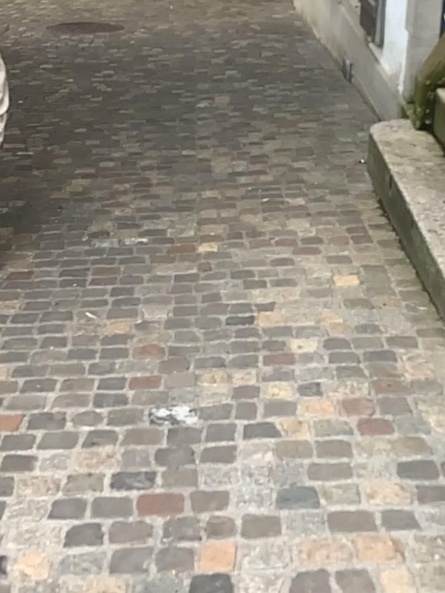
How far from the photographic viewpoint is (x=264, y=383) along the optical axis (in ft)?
9.90

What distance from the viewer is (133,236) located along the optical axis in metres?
4.22

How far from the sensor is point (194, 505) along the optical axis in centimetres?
249

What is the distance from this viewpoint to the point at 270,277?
12.3 feet

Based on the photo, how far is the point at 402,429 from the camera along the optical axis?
9.02ft

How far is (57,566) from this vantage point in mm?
2296

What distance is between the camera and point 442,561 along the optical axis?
2.24 meters

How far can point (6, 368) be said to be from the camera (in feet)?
10.4

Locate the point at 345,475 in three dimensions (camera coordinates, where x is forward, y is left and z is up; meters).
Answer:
(2.57, -0.29, -0.42)

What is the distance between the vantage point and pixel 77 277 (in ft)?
12.6
